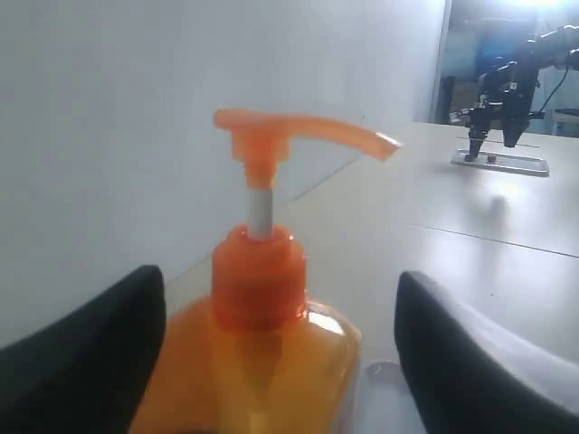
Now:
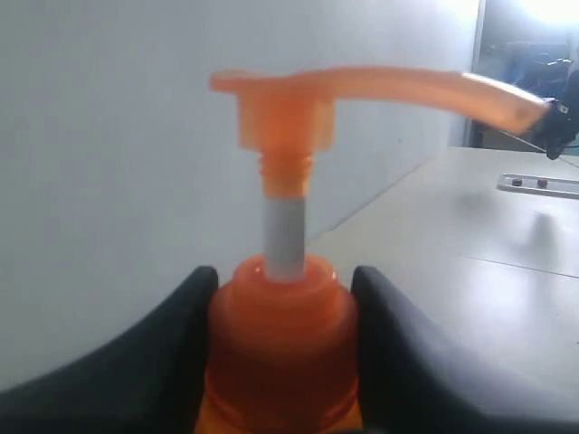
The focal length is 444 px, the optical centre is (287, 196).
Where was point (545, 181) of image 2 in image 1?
[495, 156]
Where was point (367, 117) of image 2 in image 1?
[335, 97]
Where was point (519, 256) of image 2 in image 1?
[466, 225]
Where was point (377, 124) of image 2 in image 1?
[344, 103]
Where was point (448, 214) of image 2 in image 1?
[407, 188]
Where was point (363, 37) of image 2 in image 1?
[330, 22]
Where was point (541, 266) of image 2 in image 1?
[483, 233]
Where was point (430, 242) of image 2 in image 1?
[389, 214]
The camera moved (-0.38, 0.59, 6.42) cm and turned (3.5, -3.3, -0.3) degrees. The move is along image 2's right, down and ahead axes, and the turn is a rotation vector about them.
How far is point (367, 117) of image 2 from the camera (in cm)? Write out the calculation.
Match in image 1: (335, 97)
Lens distortion: small
Corrected for the turn = (335, 97) rotated by (-3.5, 3.3, 0.3) degrees = (361, 125)
Shift in y = 125 - 117 = 8 px, too small to triangulate
Estimated depth ~ 91.7 cm
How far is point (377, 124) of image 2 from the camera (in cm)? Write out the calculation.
Match in image 1: (344, 103)
Lens distortion: small
Corrected for the turn = (344, 103) rotated by (-3.5, 3.3, 0.3) degrees = (370, 131)
Shift in x = 370 - 377 = -7 px, too small to triangulate
Estimated depth ~ 98.1 cm
